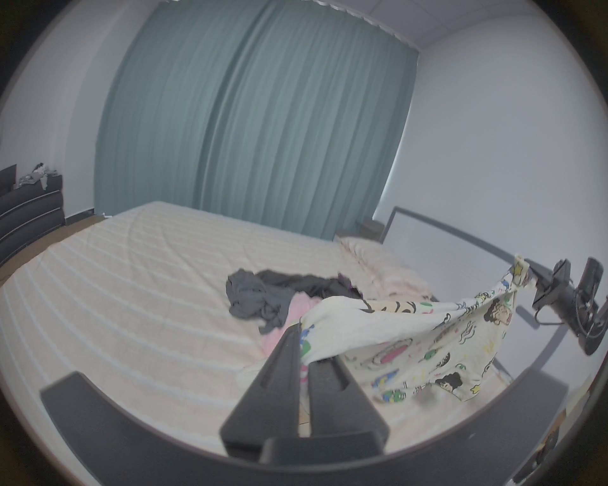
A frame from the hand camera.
The spot at pixel (248,288) lies at roughly four hundred twenty-one millimetres from the camera.
The spot at pixel (257,339) lies at roughly three hundred sixty-seven millimetres from the camera.
The spot at pixel (205,318) lies at roughly three hundred sixty-eight millimetres from the camera.
The spot at pixel (344,218) lies at roughly one thousand seven hundred fifteen millimetres from the camera.
The spot at pixel (340,123) lies at roughly one thousand two hundred eighty-three millimetres from the camera.
The spot at pixel (401,178) lies at roughly one thousand three hundred forty-four millimetres from the camera.
The spot at pixel (257,339) and the spot at pixel (401,178) are one thousand six hundred sixty millimetres apart.
From where the picture was taken, the spot at pixel (190,261) is about five hundred fifty-six millimetres away.
